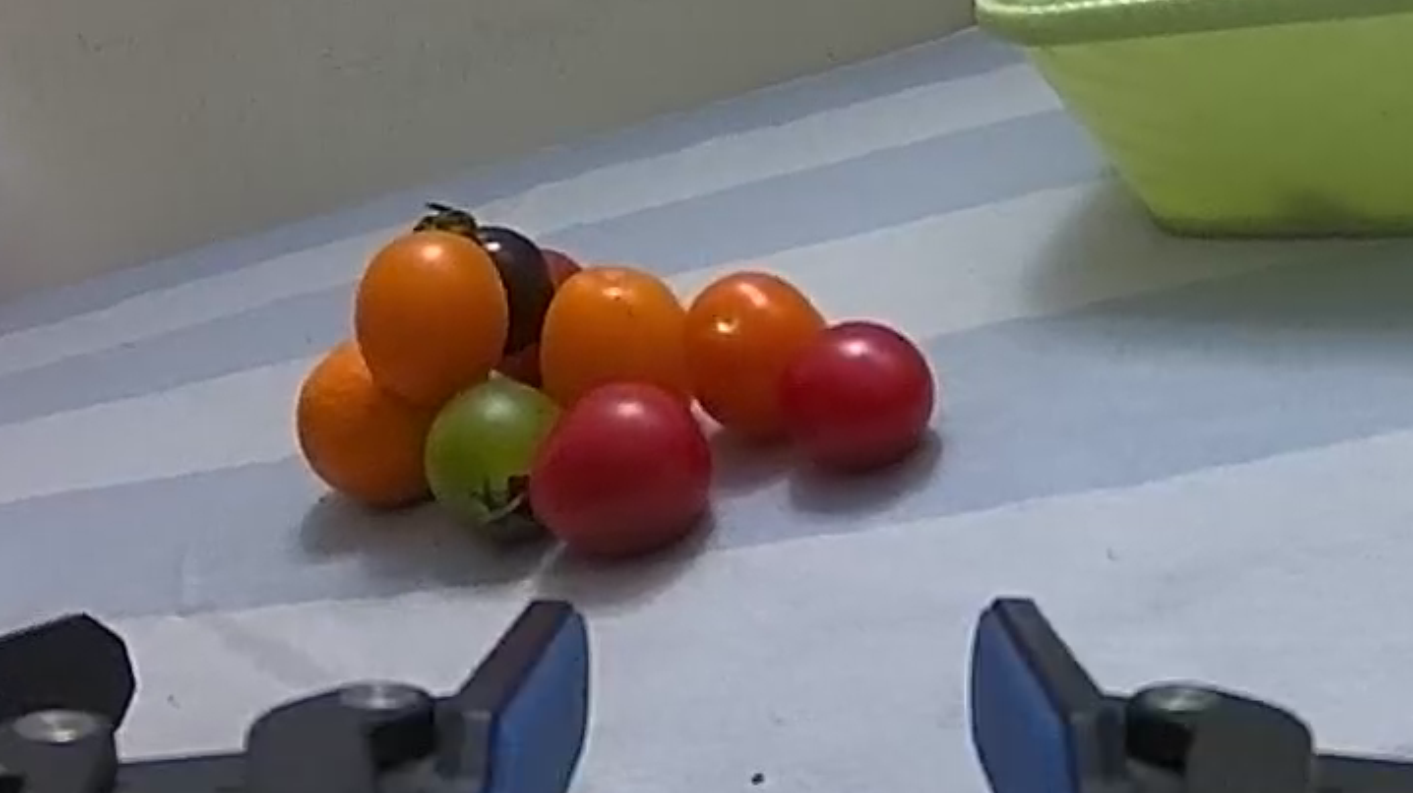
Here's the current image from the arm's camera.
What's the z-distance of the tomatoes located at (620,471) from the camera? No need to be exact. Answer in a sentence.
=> The tomatoes located at (620,471) sit about 238 millimeters away.
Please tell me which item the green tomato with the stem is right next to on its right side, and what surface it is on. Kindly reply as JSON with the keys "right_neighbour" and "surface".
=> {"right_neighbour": "red tomato", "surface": "striped cloth"}
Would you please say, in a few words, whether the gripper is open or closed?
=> The gripper is open.
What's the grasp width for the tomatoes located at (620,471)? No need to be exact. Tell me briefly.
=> Roughly 31 millimeters.
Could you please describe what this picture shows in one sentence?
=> A gripper with blue-padded fingers faces a cluster of red, orange, green and dark cherry tomatoes on a striped pale cloth, with a light green container at the upper right.
